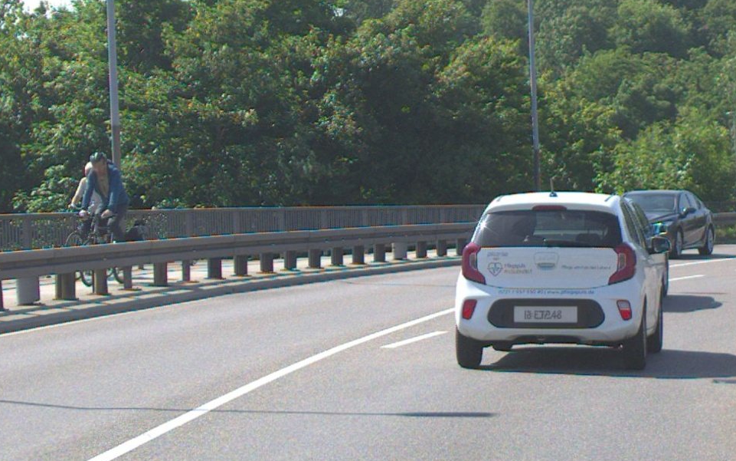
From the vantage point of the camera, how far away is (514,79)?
69.4m

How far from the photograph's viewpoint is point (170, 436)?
617 inches

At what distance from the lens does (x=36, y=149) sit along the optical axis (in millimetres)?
73923

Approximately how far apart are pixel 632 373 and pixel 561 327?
0.68 metres

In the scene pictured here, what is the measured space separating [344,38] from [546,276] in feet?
146

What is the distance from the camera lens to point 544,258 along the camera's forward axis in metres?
21.4

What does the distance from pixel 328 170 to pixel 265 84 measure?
107 inches

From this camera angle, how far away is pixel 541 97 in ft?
229

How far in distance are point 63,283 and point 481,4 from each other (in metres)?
40.9

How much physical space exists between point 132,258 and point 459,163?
33885mm

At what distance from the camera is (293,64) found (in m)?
65.0

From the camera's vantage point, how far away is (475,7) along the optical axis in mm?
71061

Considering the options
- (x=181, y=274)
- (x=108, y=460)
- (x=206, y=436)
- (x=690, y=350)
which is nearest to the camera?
(x=108, y=460)

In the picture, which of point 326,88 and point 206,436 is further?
point 326,88

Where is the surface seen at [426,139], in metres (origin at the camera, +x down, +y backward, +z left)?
(-2.32, -67.09, -1.49)

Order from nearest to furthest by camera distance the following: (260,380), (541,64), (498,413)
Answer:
(498,413) < (260,380) < (541,64)

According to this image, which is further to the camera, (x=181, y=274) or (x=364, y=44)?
(x=364, y=44)

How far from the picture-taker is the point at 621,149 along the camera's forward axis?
262ft

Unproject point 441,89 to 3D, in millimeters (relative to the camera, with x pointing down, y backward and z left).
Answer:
(-3728, -69775, -1960)

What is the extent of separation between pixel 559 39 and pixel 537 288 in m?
46.3

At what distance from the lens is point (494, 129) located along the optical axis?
67509 millimetres

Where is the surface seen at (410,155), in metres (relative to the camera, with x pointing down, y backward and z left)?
(-1.88, -66.11, -1.06)
